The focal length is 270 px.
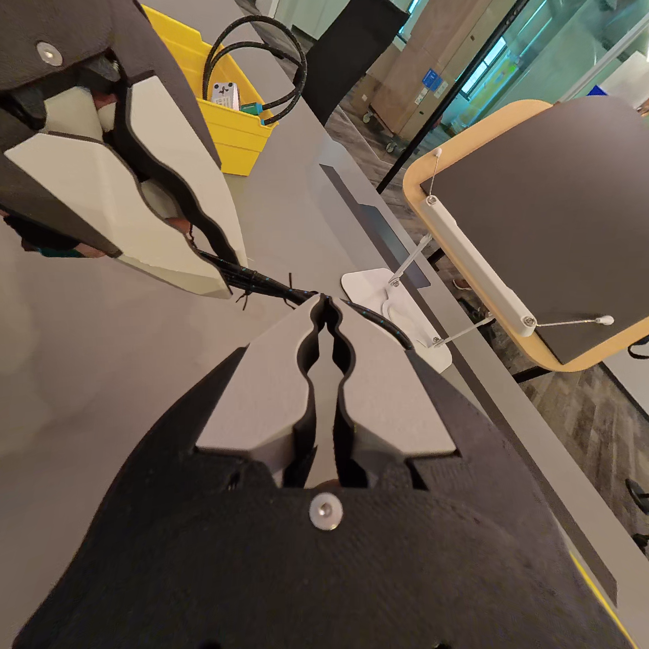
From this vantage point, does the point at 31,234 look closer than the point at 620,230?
Yes

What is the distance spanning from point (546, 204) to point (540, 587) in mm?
438

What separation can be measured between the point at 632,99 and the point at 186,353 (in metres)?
1.84

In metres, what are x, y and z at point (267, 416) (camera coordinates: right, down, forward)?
(-0.015, 0.024, 0.071)

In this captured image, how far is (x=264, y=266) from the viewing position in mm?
392

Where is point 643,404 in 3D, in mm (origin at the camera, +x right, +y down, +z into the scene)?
(3876, 966, 3306)

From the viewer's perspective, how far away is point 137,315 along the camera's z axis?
267mm

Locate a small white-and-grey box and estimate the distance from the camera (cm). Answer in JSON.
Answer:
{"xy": [224, 95], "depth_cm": 41.6}

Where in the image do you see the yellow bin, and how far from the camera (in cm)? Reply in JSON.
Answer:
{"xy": [239, 140], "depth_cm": 41.1}

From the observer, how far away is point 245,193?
456 mm

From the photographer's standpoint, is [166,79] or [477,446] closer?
[477,446]

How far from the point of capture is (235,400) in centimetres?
7.5

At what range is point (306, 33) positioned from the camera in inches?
165.71

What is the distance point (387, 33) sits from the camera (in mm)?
927

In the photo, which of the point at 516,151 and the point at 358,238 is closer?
the point at 516,151

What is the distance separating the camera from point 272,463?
6.9cm

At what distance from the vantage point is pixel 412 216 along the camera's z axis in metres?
2.83

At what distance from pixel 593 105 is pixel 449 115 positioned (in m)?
5.59

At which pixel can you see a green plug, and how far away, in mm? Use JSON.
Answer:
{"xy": [251, 109], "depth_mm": 411}

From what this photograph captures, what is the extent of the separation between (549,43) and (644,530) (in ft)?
19.30
